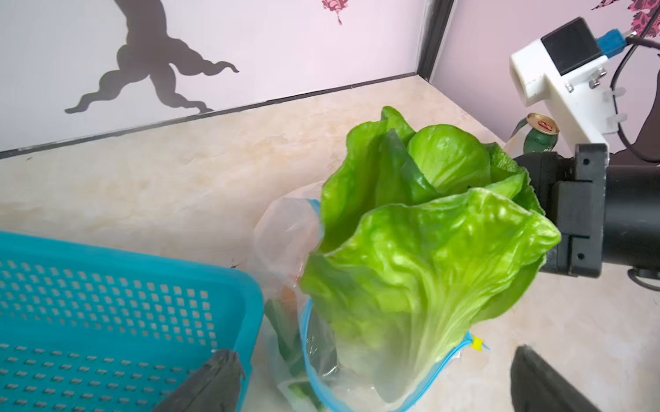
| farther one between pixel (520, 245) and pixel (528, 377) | Pixel (520, 245) |
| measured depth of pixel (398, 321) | 5.3 inches |
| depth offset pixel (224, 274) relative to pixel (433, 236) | 5.5 inches |
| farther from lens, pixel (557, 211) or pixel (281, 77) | Pixel (281, 77) |
